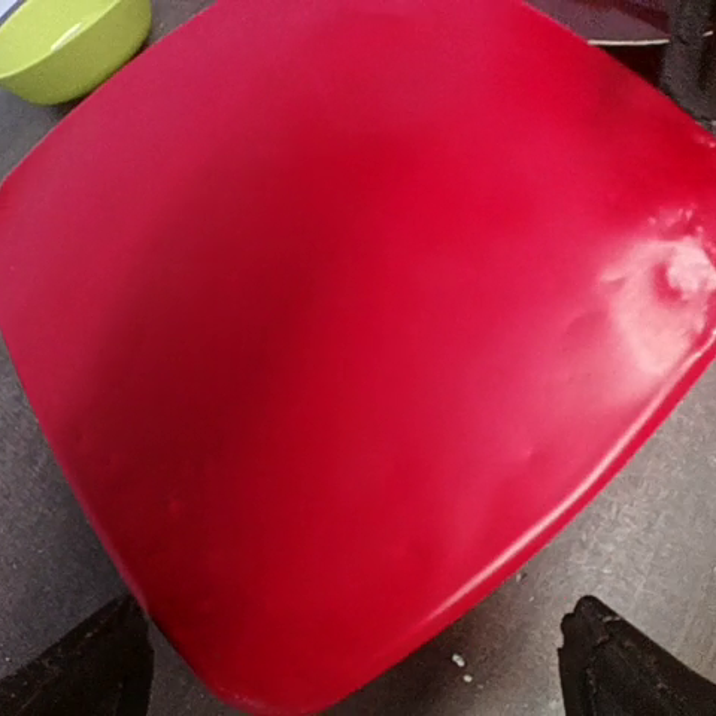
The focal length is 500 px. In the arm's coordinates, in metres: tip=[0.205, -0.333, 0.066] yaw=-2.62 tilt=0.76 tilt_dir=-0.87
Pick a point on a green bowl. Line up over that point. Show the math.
Green bowl: pixel (57, 48)
Spot straight below the gripper: (355, 632)
Offset right in the image ~ -0.148 m
Offset up in the image ~ 0.229 m
Image right, in the arm's axes = (cos(yaw), sin(yaw)) = (cos(-2.62), sin(-2.62)) = (-0.867, -0.498)
Image up, in the arm's axes = (-sin(yaw), cos(yaw)) = (0.498, -0.867)
Move = offset right * image right + offset up * image up = -0.148 * (-0.867, -0.498) + 0.229 * (0.498, -0.867) = (0.242, -0.125) m
Target = tip + move = (0.205, -0.333) + (0.242, -0.125) = (0.447, -0.458) m
Length of the move = sqrt(0.242**2 + (-0.125)**2) = 0.272 m
Lined up before moving (within 0.02 m)? 0.272 >= 0.02, so no
